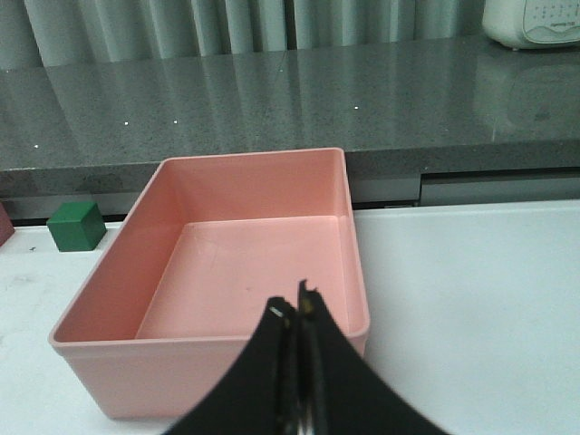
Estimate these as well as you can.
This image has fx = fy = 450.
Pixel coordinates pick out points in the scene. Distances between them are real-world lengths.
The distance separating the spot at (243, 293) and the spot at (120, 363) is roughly 18 centimeters.
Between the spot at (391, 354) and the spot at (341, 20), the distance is 89 centimeters.
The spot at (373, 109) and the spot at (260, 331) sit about 67 centimeters from each other.
